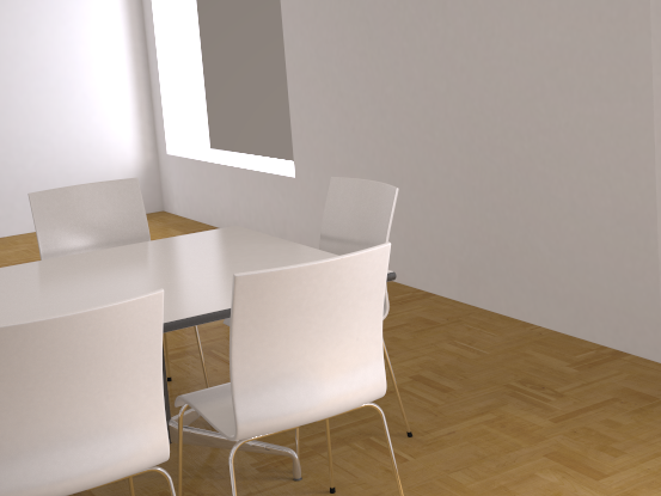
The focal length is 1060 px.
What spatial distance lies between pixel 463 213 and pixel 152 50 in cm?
438

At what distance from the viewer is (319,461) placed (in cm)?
382

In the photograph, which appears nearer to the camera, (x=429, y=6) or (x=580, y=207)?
(x=580, y=207)

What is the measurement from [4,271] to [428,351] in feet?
6.42

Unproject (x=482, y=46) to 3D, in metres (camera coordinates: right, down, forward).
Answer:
(0.75, -1.00, 5.16)

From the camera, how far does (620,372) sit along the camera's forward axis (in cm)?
444

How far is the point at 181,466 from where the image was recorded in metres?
3.24

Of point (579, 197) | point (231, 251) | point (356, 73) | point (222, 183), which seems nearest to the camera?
point (231, 251)

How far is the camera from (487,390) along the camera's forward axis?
14.4 ft

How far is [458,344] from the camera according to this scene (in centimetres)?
499

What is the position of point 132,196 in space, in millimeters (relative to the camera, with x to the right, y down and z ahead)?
(-860, -226, 4646)

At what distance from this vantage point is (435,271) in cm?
588

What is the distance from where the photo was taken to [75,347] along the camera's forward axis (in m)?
2.51

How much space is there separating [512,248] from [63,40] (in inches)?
197

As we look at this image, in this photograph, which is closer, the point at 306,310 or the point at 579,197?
the point at 306,310

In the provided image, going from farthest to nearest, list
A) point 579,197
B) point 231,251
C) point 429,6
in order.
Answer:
point 429,6 > point 579,197 > point 231,251

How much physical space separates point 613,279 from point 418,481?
1.57 m

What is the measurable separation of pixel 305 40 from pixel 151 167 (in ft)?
9.95

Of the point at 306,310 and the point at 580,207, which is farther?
the point at 580,207

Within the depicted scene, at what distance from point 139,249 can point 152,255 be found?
151mm

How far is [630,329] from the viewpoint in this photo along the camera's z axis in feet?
15.2

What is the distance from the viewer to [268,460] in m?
3.88

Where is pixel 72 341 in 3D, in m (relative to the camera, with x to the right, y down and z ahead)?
(-0.59, 0.21, 2.50)
